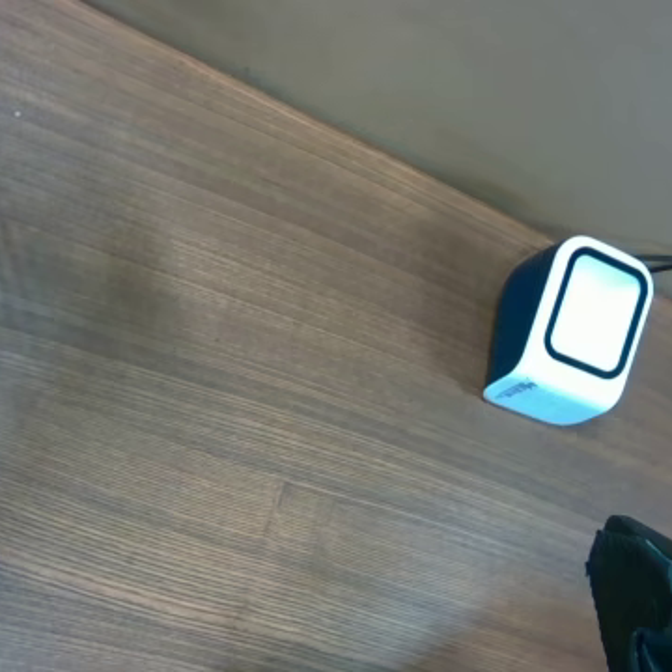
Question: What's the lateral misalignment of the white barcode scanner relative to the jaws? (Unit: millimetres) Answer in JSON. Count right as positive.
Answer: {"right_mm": 197}

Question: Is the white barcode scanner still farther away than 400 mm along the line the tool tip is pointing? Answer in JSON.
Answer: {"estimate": false}

